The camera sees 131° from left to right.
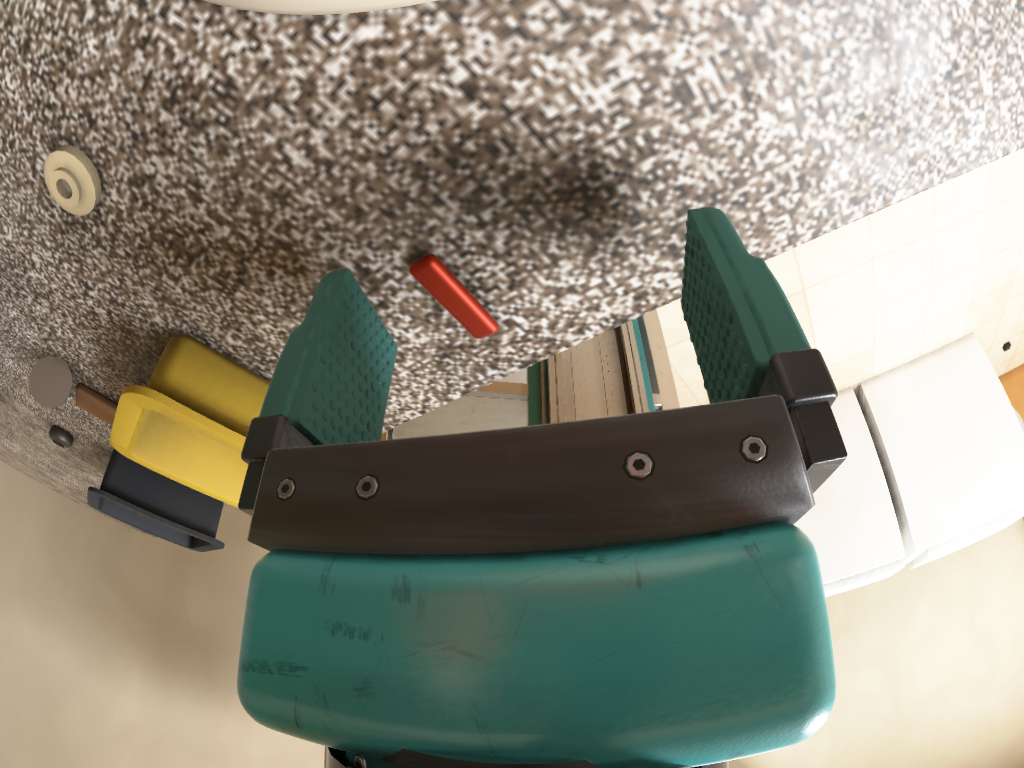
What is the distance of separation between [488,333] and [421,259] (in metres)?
0.042

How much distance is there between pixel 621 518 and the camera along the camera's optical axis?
5.8cm

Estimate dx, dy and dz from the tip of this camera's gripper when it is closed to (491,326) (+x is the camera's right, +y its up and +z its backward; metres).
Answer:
(-0.011, -0.007, -0.045)

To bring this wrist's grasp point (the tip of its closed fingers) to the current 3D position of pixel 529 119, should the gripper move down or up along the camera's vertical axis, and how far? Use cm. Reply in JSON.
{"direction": "up", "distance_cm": 4.4}

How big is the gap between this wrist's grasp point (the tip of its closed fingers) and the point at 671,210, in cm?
5.6

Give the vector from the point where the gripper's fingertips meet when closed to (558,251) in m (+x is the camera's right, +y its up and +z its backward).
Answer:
(0.013, 0.016, -0.020)

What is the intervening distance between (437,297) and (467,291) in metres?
0.011

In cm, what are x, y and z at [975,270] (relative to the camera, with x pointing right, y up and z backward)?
(195.4, 47.9, -111.1)

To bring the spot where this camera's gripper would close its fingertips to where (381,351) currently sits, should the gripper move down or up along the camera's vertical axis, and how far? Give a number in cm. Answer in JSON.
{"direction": "down", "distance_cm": 1.9}

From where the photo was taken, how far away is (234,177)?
0.118 meters

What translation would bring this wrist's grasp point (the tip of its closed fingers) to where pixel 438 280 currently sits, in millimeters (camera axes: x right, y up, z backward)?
(-29, 7, -24)

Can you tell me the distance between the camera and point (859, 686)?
66.93 inches

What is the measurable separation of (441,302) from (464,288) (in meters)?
0.010

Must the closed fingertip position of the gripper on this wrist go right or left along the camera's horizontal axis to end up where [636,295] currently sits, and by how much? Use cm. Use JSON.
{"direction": "right", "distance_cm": 4.4}

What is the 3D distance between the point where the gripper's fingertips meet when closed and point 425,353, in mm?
81

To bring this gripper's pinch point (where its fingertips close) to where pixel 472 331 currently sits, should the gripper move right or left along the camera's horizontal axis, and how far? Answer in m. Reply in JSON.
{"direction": "left", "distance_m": 0.019}

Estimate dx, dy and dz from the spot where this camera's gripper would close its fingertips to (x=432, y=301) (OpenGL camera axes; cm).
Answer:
(-3.4, 0.2, -4.1)

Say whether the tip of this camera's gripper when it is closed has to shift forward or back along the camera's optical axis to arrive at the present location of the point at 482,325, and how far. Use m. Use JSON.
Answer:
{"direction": "forward", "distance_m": 0.044}

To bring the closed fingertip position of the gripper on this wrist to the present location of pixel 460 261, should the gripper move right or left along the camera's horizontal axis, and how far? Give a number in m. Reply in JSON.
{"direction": "left", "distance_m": 0.021}

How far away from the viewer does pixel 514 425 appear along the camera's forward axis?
0.811 metres
